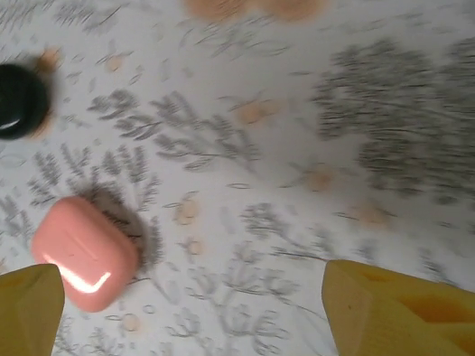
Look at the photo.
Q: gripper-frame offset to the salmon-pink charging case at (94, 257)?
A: left by 4.8 cm; down by 5.5 cm; forward by 6.8 cm
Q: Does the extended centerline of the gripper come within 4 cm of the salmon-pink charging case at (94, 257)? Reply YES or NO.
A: NO
